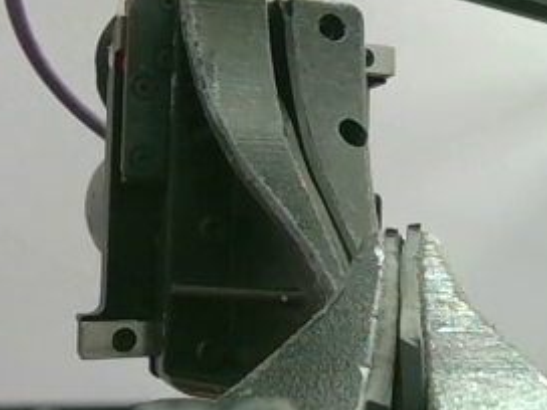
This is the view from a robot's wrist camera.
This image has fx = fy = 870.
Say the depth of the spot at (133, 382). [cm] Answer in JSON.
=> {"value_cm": 90.2}
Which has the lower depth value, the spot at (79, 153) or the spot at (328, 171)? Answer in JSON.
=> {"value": "spot at (328, 171)"}
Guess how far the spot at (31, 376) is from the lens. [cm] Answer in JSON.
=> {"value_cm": 90.5}
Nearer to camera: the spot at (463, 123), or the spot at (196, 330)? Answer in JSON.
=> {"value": "spot at (196, 330)"}
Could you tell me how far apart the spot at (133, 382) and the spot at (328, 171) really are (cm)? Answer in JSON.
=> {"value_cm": 73.6}
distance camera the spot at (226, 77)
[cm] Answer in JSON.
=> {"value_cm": 21.3}
